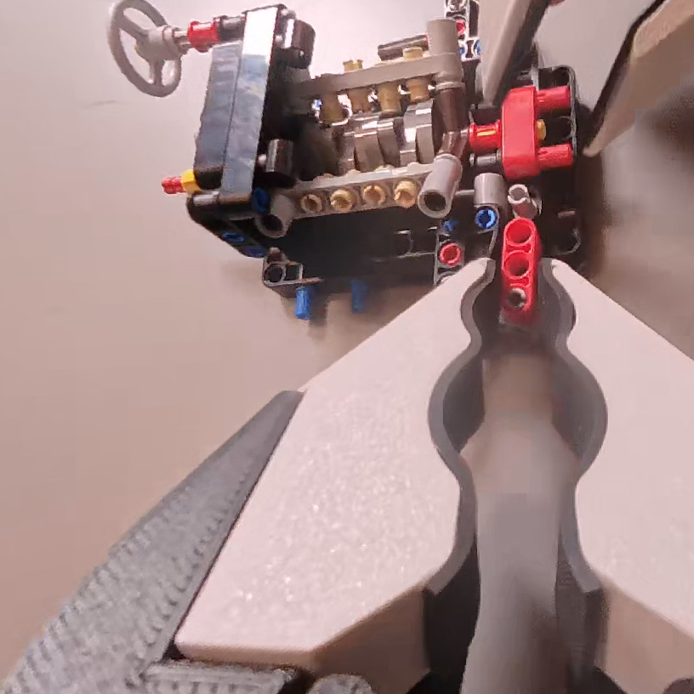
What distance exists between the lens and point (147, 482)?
7.94 inches

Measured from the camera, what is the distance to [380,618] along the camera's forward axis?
0.068 meters

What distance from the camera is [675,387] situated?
88mm

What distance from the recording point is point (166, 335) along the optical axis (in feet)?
0.709

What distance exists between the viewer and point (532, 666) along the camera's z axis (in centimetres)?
14.2

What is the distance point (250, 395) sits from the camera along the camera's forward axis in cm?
19.6

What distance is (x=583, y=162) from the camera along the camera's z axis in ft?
0.574
